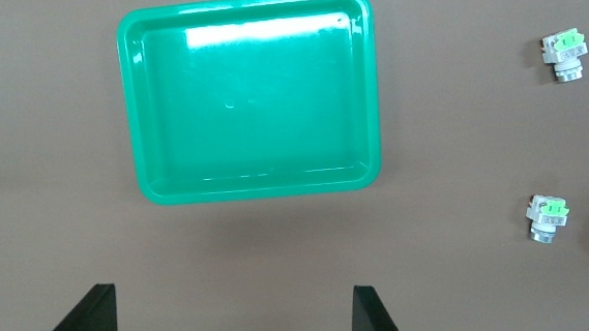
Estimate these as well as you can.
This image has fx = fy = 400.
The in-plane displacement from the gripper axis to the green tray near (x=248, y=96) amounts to 0.7 cm left and 9.2 cm up.
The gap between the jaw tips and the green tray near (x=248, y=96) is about 41.4 cm.
